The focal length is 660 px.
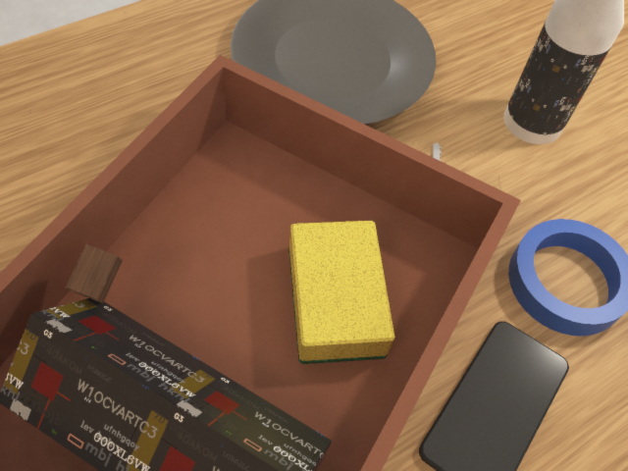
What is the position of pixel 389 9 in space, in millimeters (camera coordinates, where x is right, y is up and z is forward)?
(86, 259, 761)

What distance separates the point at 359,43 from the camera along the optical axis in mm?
741

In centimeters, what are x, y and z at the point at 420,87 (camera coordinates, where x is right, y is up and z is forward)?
(11.1, 15.4, 69.4)

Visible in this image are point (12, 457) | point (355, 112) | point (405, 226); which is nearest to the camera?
point (12, 457)

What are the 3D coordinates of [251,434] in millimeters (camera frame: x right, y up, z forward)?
(-39, -125, 418)

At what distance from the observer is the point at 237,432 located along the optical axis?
413mm

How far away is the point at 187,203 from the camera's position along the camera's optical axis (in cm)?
60.9

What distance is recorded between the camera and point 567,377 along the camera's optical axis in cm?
54.8

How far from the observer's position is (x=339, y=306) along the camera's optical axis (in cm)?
52.0

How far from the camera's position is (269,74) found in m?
0.698

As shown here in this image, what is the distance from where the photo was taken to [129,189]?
0.561m

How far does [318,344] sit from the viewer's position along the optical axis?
1.651ft

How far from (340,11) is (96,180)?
377 mm

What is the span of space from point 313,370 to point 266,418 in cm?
9.4

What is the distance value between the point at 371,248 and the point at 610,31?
277mm

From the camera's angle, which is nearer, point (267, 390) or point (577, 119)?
point (267, 390)

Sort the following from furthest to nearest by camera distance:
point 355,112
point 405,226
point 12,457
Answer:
point 355,112, point 405,226, point 12,457

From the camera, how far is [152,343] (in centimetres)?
47.2

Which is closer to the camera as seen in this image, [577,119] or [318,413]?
[318,413]

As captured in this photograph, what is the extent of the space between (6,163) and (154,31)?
22.2cm

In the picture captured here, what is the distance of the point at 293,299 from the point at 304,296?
38mm

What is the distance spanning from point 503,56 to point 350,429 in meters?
0.467

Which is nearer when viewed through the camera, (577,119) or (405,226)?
(405,226)
